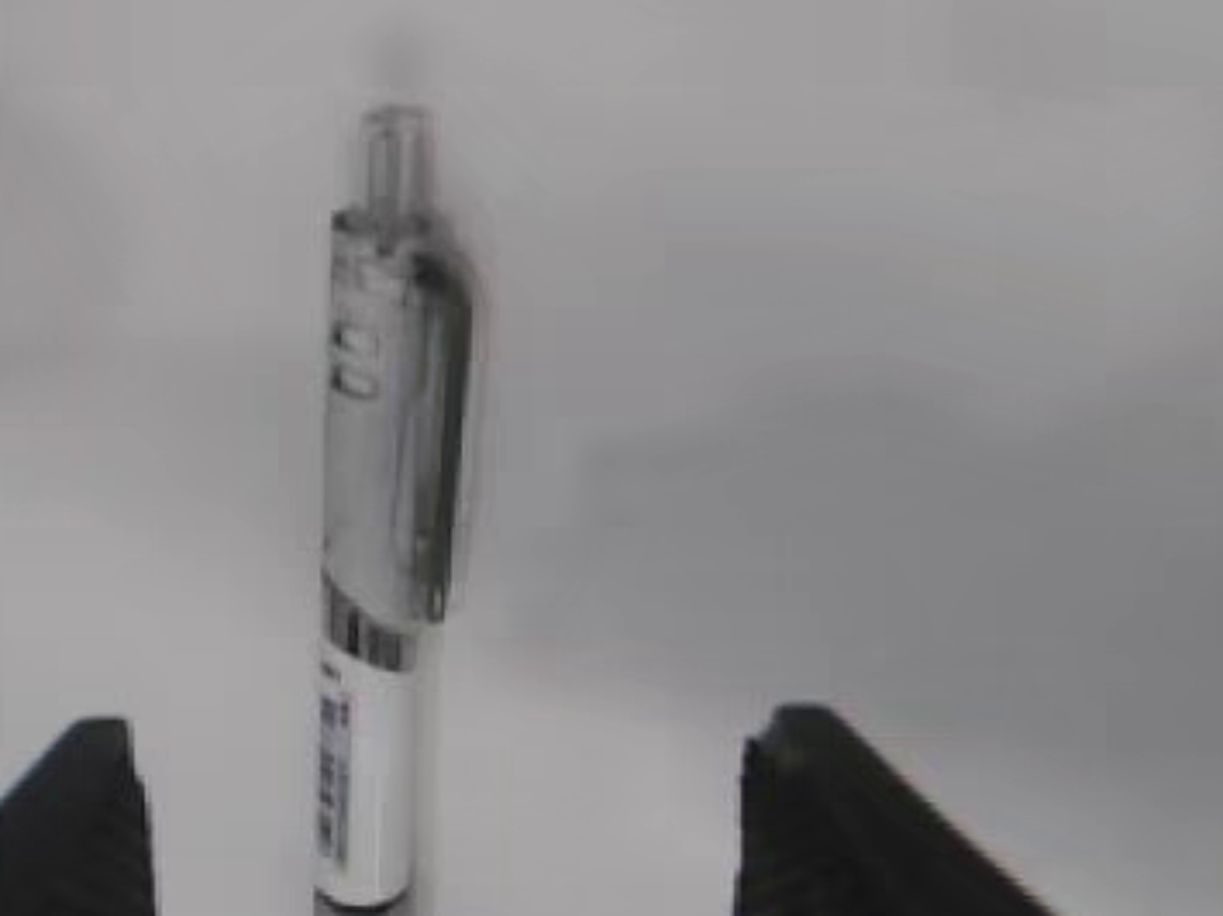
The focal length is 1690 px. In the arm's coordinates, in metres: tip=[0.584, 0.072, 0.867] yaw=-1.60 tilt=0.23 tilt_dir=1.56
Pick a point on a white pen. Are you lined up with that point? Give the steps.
White pen: pixel (401, 308)
Where the gripper would land: (579, 362)
Offset right in the picture ~ -0.019 m
Offset up in the picture ~ 0.007 m
Picture right, in the arm's axes = (cos(yaw), sin(yaw)) = (cos(-1.60), sin(-1.60)) = (-0.029, -1.000)
Picture up, in the arm's axes = (-sin(yaw), cos(yaw)) = (1.000, -0.029)
Move = offset right * picture right + offset up * picture up = -0.019 * (-0.029, -1.000) + 0.007 * (1.000, -0.029) = (0.008, 0.019) m
Target = tip + move = (0.584, 0.072) + (0.008, 0.019) = (0.592, 0.091) m
Distance to move = sqrt(0.008**2 + 0.019**2) = 0.021 m
Lined up (within 0.02 m)? 0.021 >= 0.02, so no
